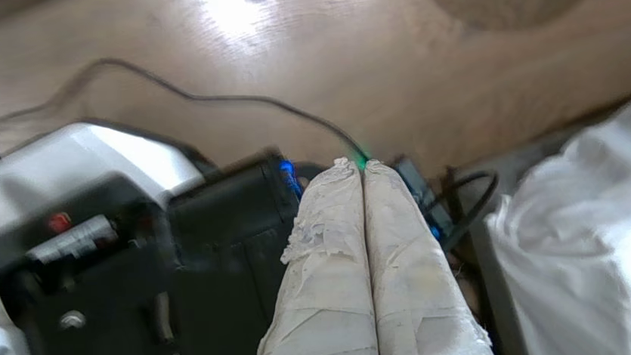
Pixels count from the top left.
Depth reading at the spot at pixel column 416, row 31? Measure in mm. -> 1016
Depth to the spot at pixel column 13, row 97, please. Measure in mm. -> 947
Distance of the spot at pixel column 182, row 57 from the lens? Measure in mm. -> 969
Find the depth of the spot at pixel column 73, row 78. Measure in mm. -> 953
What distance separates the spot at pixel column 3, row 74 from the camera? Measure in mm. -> 937
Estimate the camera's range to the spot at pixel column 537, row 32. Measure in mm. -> 1047
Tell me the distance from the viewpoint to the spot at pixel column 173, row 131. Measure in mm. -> 993
